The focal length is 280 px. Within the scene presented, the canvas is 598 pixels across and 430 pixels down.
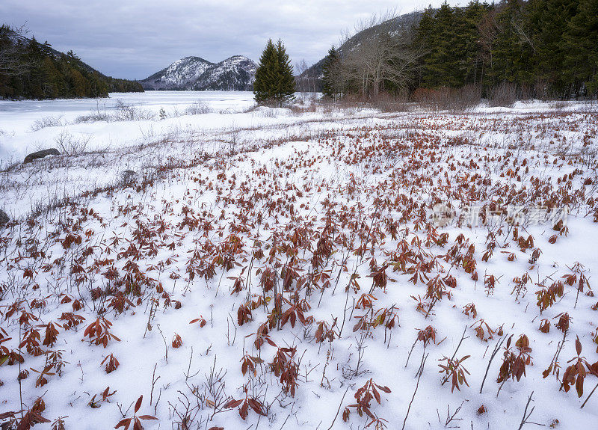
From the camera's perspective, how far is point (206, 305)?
11.9ft

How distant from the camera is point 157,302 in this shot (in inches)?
134

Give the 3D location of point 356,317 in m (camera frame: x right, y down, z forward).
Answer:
(0.62, 1.09, 2.95)

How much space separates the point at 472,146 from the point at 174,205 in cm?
1028

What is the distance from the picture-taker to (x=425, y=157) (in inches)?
373

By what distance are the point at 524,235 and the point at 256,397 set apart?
5.07 m

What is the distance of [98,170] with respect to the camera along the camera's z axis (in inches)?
443

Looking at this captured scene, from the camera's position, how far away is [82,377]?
260 centimetres

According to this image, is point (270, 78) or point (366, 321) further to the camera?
point (270, 78)

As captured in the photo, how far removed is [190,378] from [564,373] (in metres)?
3.21

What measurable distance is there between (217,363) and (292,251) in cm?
192

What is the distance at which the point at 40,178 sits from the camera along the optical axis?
33.2ft

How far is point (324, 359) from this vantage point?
2756 mm

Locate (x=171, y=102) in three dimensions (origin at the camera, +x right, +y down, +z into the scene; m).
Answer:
(-23.03, -20.26, 49.97)

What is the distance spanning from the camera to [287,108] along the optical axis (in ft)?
112

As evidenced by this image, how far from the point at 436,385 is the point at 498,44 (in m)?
44.5

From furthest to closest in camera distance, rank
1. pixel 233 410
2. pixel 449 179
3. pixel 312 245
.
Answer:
pixel 449 179 → pixel 312 245 → pixel 233 410

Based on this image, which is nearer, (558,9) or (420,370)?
(420,370)

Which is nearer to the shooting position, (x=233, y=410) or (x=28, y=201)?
(x=233, y=410)

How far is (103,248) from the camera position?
5.17m

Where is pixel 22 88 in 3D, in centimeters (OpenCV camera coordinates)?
(-5400, -2470, 5406)

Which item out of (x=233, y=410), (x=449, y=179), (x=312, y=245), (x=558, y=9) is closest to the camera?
(x=233, y=410)

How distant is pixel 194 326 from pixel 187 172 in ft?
25.1
